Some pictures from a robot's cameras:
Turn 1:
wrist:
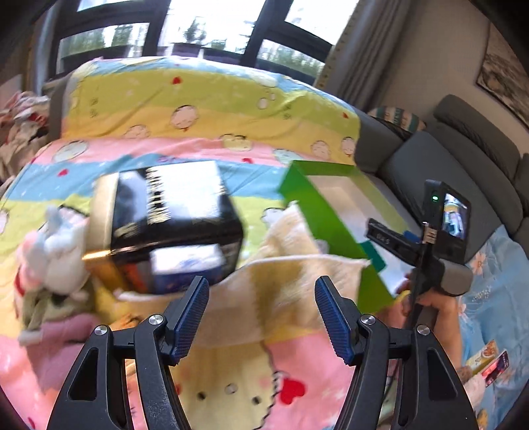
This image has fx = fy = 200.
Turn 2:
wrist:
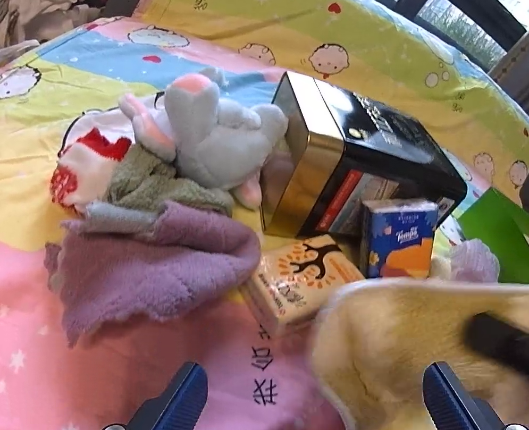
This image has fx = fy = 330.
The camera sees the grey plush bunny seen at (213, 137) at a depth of 19 cm.
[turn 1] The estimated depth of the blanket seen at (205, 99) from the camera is 45 cm.
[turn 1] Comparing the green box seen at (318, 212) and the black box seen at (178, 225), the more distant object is the green box.
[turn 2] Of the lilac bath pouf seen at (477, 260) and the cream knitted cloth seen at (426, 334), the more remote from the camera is the lilac bath pouf.
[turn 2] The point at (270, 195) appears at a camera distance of 24 cm.
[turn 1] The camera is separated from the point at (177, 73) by 39 cm.
